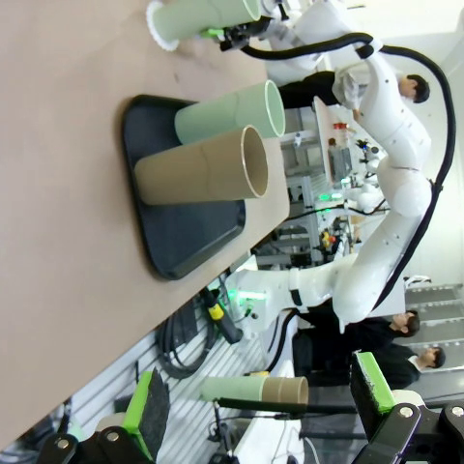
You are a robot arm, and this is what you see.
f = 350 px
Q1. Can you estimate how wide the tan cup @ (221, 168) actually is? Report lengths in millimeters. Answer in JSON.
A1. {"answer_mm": 70}

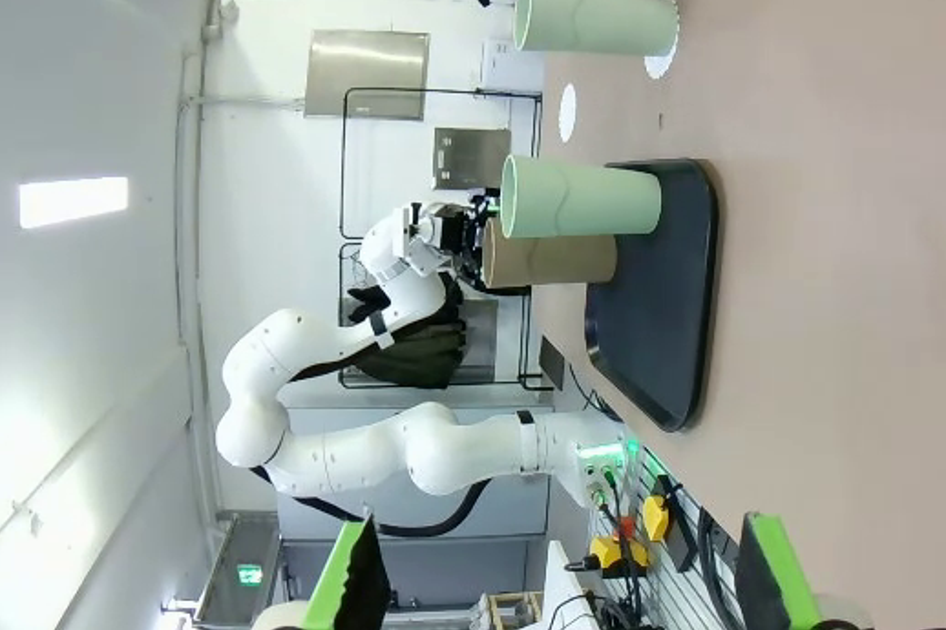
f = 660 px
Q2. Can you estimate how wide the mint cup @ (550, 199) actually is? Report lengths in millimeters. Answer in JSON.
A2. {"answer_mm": 69}

